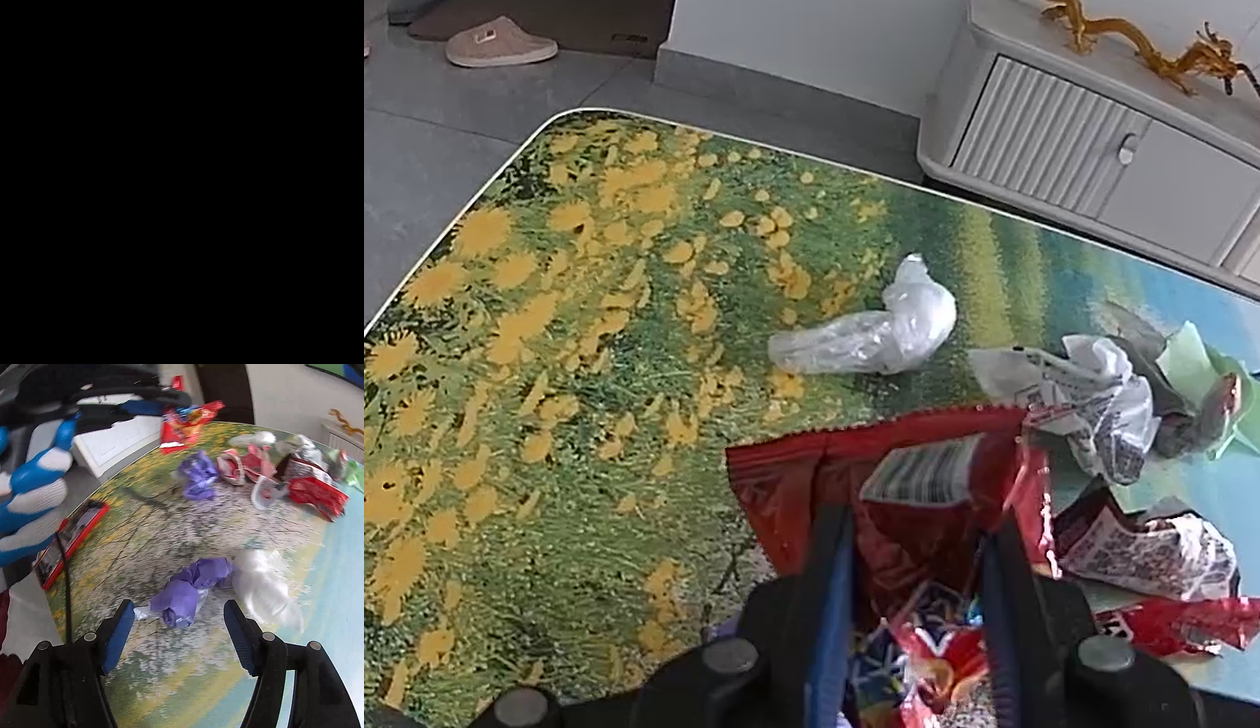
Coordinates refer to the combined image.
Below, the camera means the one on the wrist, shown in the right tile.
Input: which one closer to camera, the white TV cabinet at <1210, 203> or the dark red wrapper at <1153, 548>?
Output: The dark red wrapper
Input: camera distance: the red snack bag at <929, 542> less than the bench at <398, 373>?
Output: Yes
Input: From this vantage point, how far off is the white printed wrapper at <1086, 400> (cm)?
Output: 28.0 cm
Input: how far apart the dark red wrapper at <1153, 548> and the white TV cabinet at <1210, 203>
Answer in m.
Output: 1.109 m
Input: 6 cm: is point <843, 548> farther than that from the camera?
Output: Yes
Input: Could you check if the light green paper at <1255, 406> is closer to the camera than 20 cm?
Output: No
